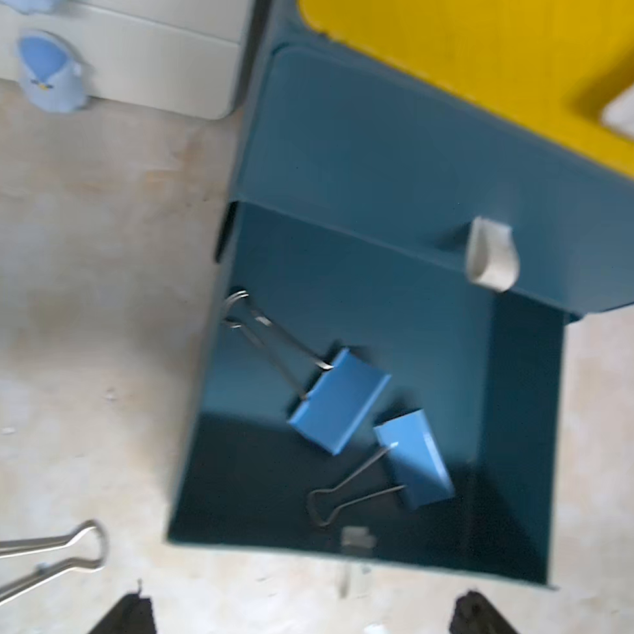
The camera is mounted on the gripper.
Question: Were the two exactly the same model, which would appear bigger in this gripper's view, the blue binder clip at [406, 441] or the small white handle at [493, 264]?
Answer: the small white handle

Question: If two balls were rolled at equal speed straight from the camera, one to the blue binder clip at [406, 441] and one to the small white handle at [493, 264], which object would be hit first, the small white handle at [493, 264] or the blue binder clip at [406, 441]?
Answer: the small white handle

